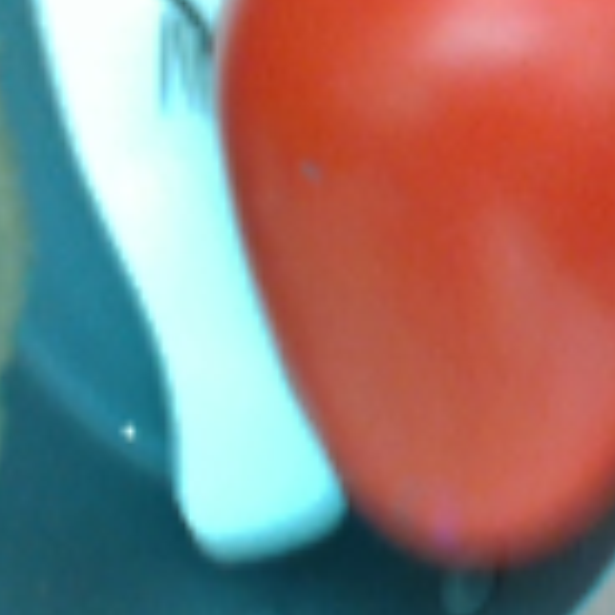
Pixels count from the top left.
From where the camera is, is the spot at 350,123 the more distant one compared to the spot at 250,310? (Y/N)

N

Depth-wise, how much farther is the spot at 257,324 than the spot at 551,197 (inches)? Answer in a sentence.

The additional distance from the camera to the spot at 257,324, beyond the spot at 551,197, is 1.4 inches.

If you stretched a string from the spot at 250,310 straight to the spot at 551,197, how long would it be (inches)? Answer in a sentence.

The segment joining the spot at 250,310 and the spot at 551,197 has a length of 2.4 inches.

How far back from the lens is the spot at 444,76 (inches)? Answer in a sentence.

The spot at 444,76 lies at roughly 4.6 inches from the camera.

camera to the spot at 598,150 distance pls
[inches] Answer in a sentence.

Looking through the camera, the spot at 598,150 is about 4.7 inches away.

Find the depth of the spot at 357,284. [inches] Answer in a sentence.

Measured from the camera, the spot at 357,284 is 5.1 inches away.

